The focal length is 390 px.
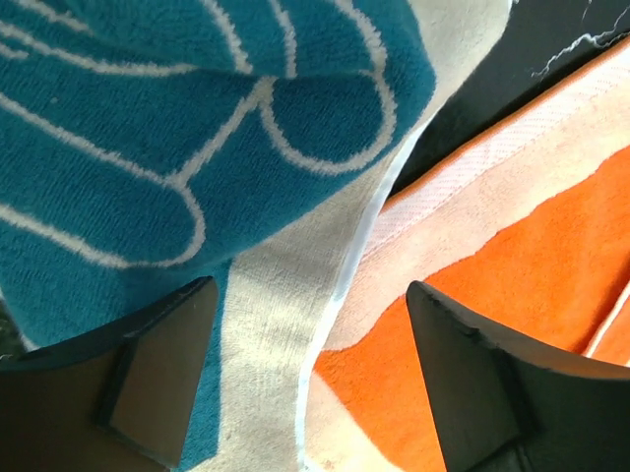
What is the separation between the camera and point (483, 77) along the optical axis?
16.4 centimetres

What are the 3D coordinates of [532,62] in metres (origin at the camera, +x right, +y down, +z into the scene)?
(0.094, -0.077, 0.165)

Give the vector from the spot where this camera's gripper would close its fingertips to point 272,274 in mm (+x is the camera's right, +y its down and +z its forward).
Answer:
(-17, -4, 16)

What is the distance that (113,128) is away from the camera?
0.124m

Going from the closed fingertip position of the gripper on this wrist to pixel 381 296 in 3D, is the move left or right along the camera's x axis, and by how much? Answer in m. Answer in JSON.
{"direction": "right", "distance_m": 0.035}

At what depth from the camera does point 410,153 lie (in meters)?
0.171

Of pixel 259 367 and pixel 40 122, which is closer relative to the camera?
pixel 40 122

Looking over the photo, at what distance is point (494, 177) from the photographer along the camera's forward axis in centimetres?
18.1

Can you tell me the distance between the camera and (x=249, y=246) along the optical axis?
153 mm

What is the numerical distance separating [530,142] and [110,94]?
17.4 centimetres

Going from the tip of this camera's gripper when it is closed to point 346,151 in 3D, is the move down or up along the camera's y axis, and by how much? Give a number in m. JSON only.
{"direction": "up", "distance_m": 0.050}

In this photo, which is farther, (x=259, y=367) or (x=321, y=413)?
(x=321, y=413)

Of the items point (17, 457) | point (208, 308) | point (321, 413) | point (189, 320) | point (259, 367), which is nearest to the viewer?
point (17, 457)

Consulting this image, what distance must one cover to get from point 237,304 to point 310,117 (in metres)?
0.087

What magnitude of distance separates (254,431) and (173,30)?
7.22 inches

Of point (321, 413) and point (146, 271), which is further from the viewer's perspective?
point (321, 413)

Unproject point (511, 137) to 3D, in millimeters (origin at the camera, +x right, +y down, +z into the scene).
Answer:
(89, -47, 174)

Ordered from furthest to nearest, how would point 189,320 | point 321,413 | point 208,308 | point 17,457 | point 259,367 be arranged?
point 321,413 > point 259,367 > point 208,308 > point 189,320 > point 17,457

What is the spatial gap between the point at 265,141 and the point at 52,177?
0.228ft

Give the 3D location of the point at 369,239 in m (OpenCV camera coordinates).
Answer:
(0.025, 0.000, 0.182)

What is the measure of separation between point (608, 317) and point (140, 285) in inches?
10.19

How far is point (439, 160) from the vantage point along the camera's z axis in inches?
6.93

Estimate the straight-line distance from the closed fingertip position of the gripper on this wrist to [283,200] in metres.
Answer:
0.036

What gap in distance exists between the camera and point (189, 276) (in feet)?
0.492

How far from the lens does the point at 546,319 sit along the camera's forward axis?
0.227m

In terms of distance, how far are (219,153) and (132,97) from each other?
3.2cm

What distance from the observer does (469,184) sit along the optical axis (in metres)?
0.180
